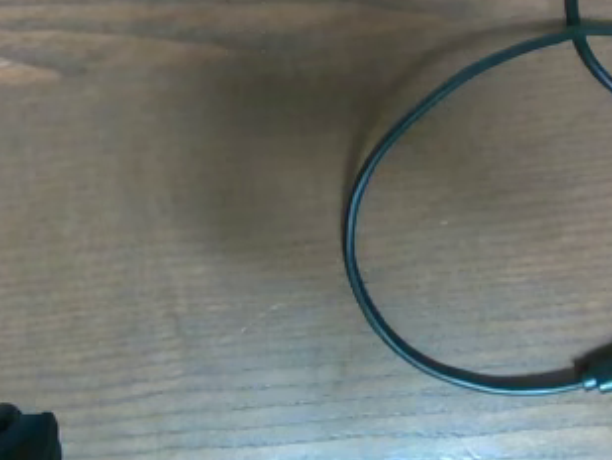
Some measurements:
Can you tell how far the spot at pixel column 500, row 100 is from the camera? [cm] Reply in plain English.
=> The distance from the camera to the spot at pixel column 500, row 100 is 25.8cm.
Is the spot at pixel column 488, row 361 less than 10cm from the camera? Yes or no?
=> No.
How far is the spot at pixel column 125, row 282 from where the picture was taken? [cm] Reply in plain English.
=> From the lens, the spot at pixel column 125, row 282 is about 26.3cm away.
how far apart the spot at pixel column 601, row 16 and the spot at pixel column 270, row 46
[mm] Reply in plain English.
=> The estimated distance from the spot at pixel column 270, row 46 to the spot at pixel column 601, row 16 is 139mm.
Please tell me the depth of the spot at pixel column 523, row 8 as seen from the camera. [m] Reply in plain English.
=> The spot at pixel column 523, row 8 is at a depth of 0.261m.
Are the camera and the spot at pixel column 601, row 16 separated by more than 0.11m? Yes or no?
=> Yes.
